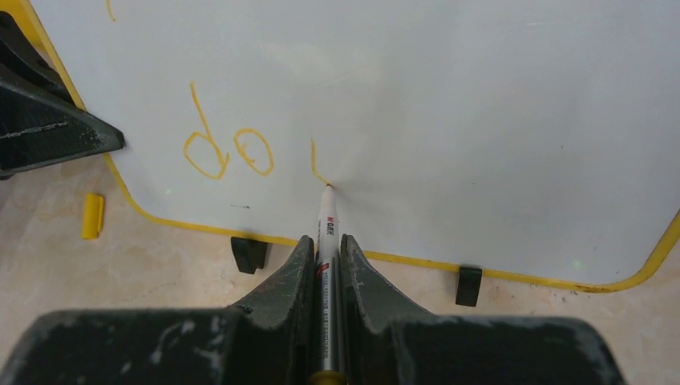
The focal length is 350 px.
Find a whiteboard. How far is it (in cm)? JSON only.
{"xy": [485, 111], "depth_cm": 15.8}
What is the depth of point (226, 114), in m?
0.200
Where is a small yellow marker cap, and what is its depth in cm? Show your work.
Location: (93, 210)
Opposite edges: (90, 238), (95, 194)
Span in the image = sqrt((95 - 90)^2 + (238 - 194)^2) = 44 px
Actual span ≈ 4.0 cm
Distance from the camera = focal length * actual span / span in the image = 350 * 4.0 / 44 = 31.8 cm
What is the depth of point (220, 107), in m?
0.198
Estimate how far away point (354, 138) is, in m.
0.186
